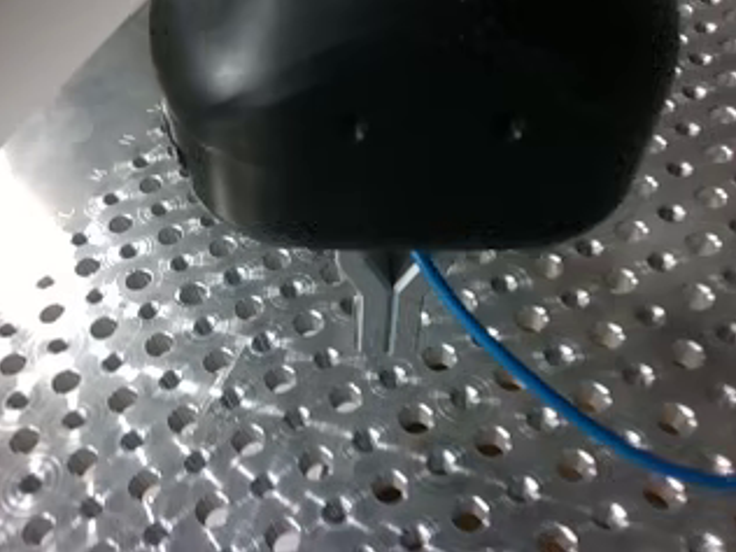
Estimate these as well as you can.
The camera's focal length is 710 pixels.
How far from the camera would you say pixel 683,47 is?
27.0 centimeters
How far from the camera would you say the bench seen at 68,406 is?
19.9 centimeters
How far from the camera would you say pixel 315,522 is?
17.2 centimeters
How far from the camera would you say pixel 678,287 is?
20.3 centimeters
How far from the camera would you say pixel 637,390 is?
18.5 centimeters
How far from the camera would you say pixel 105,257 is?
23.3 centimeters
